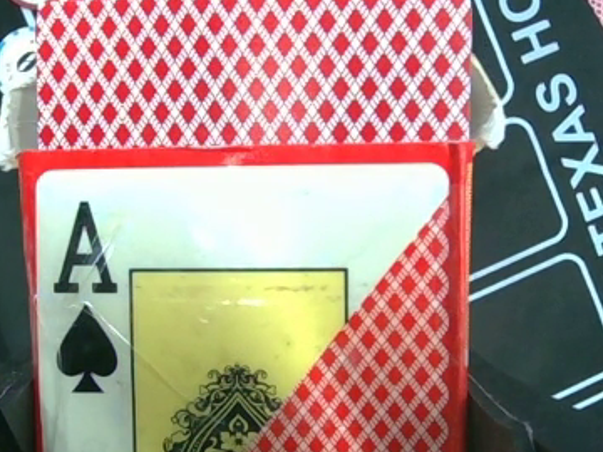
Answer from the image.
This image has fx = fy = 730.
Of point column 530, row 248 and point column 459, row 133, which has the smaller depth?
1. point column 530, row 248
2. point column 459, row 133
Answer: 2
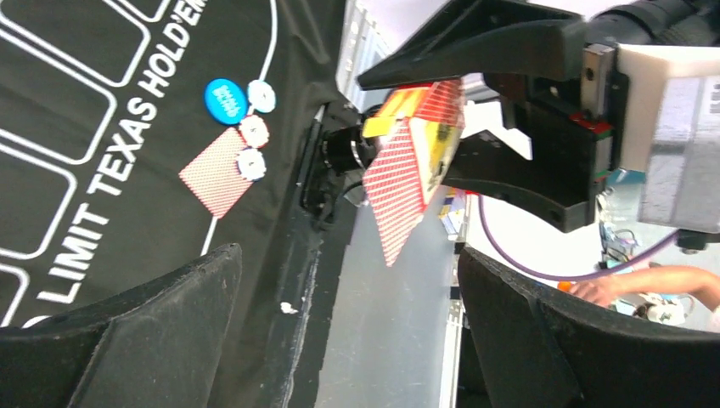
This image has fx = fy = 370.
Of point column 441, row 369 and point column 68, row 264, which has the smaller depth?
1. point column 441, row 369
2. point column 68, row 264
Answer: 2
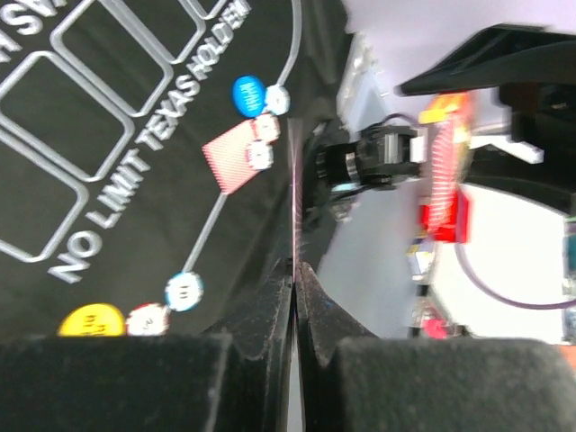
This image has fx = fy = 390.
Of point column 364, row 121 and point column 502, row 102, which has the smaller depth?
1. point column 364, row 121
2. point column 502, row 102
Answer: 2
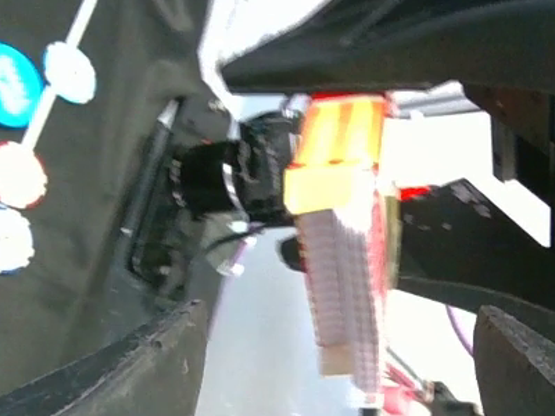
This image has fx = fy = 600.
Of point column 347, row 321 and point column 294, row 10, which has the smaller depth?
1. point column 347, row 321
2. point column 294, row 10
Answer: 1
